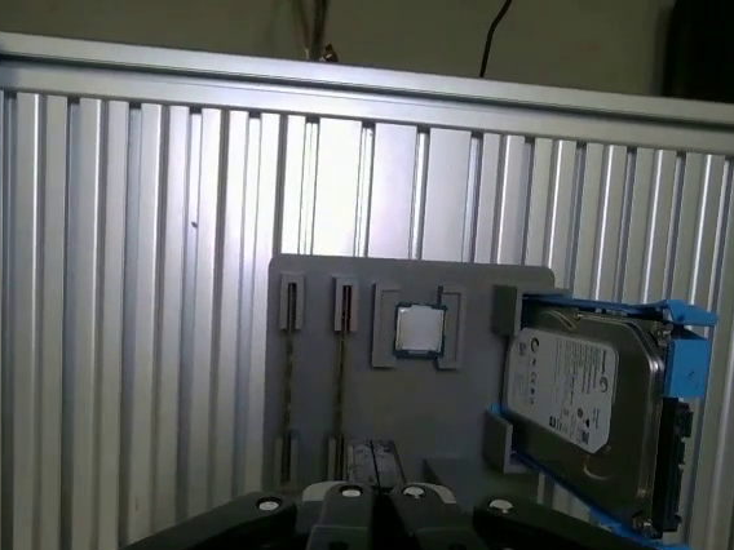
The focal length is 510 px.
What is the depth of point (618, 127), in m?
0.370
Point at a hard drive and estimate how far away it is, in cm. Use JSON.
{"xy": [597, 373], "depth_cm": 26.3}
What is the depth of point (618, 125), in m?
0.371
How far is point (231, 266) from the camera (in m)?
0.355
